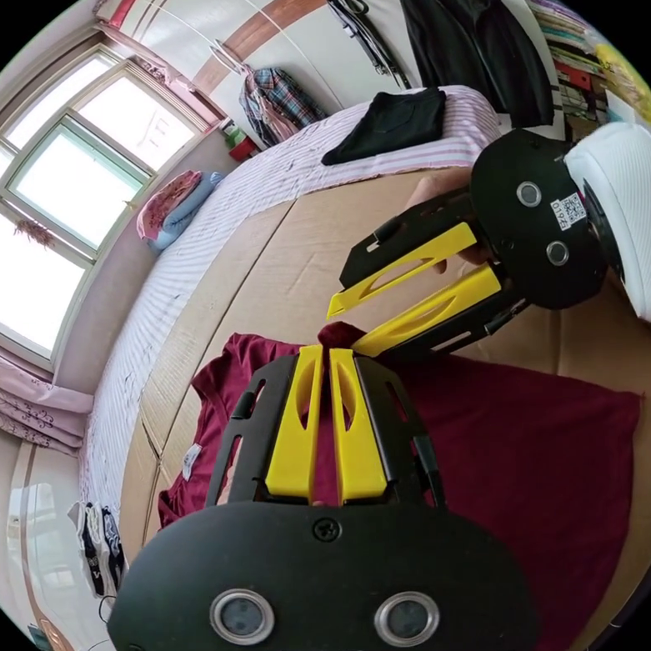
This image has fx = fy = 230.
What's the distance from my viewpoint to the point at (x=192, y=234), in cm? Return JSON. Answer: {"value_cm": 208.4}
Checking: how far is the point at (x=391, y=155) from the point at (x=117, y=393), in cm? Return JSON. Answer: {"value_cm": 253.5}
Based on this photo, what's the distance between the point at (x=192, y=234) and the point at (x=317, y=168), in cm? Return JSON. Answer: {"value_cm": 163.5}
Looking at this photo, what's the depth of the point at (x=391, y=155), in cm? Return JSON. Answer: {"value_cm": 77.5}
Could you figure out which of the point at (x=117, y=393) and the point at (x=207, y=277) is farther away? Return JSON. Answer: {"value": "point at (x=117, y=393)"}
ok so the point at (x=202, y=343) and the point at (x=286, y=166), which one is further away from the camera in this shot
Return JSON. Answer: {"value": "point at (x=286, y=166)"}
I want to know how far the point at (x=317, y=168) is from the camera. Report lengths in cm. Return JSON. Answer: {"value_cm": 108.6}
